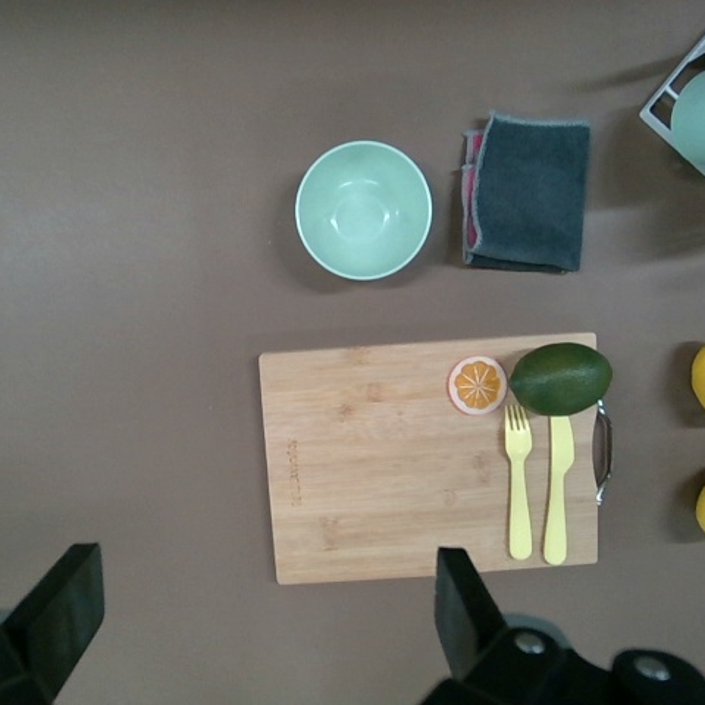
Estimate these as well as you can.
Lining the jaws up with the blue bowl at (x=362, y=201) requires a translation of 62 millimetres right and 160 millimetres up.
The left/right displacement of the cutting board at (x=385, y=476) relative to the tool tip is 88 millimetres right.
To be level with the blue bowl at (x=362, y=201), the gripper must still advance 394 millimetres.
